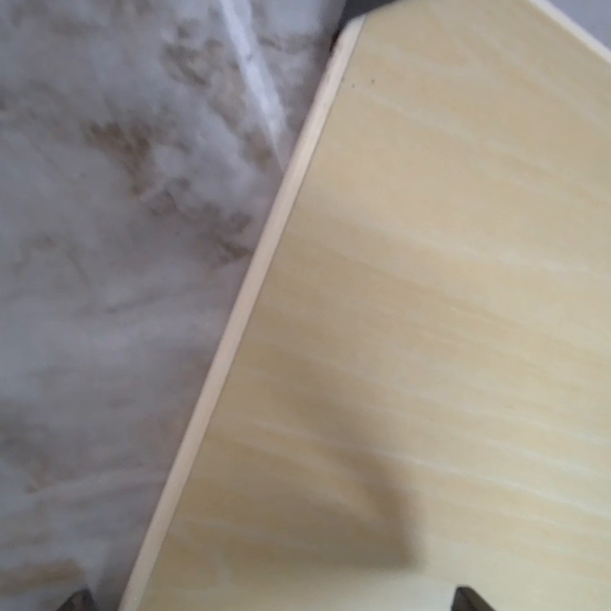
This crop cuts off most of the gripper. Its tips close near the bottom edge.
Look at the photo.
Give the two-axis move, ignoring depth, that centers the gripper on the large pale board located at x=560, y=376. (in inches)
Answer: right by 2.9, then up by 1.4
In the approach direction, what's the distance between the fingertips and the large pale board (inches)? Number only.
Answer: 1.4
